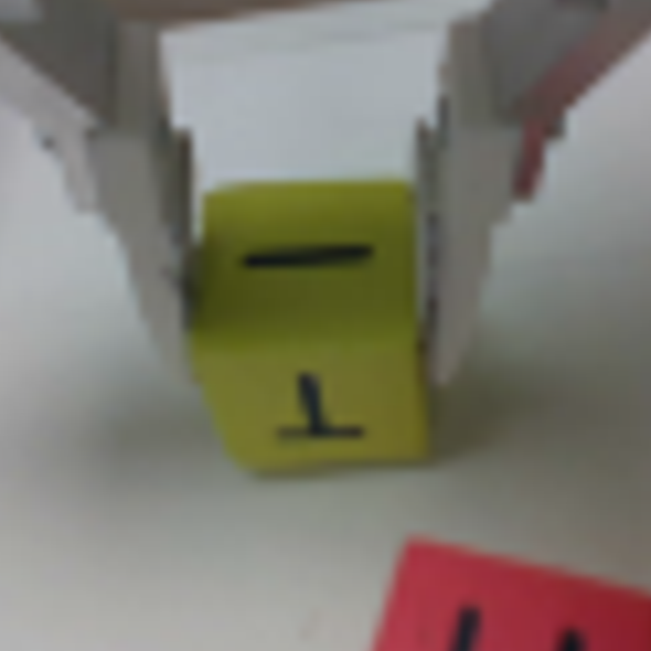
The surface at x=69, y=624 is at a depth of 19.5 centimeters.
The image puts the surface at x=293, y=80 at a depth of 26.2 centimeters.
The distance from the camera to the surface at x=293, y=613 comes out to 18.7 centimeters.
The segment joining the surface at x=69, y=624 and the surface at x=282, y=208 has a length of 8.0 centimeters.
The distance of the surface at x=336, y=602 from the surface at x=293, y=80 is about 12.8 centimeters.
By my estimate, the surface at x=506, y=517 is 18.9 centimeters from the camera.
